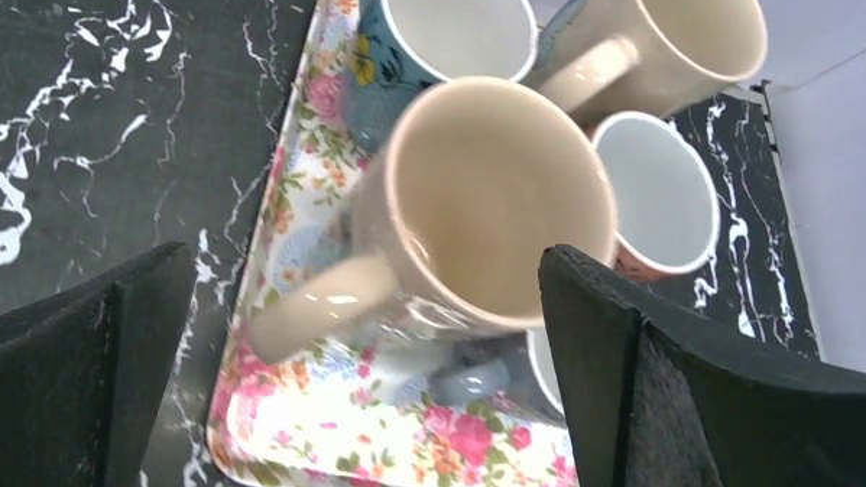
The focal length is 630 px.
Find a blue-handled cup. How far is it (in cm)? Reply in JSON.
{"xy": [446, 13], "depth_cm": 31.3}
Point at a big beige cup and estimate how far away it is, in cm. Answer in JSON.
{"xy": [655, 38], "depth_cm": 28.4}
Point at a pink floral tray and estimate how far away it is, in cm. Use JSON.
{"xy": [327, 428], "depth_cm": 30.1}
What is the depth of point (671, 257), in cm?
30.3
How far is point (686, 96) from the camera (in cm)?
30.9
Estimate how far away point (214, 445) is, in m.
0.273
